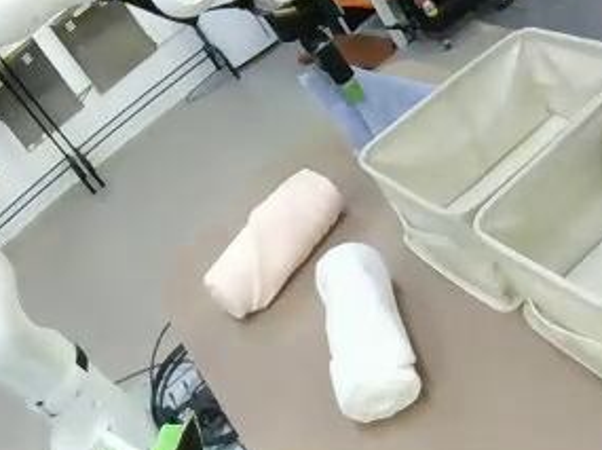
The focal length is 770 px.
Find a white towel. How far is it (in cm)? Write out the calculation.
Location: (377, 381)
Endpoints: (327, 339), (402, 323)
Size in the image = sqrt((402 - 327)^2 + (339 - 323)^2) = 77 px
Real size ≈ 7.8 cm
Distance from the camera = focal length * real size / size in the image = 770 * 7.8 / 77 = 78.0 cm
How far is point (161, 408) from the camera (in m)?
1.121
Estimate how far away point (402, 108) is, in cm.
104.7
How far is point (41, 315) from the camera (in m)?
3.294
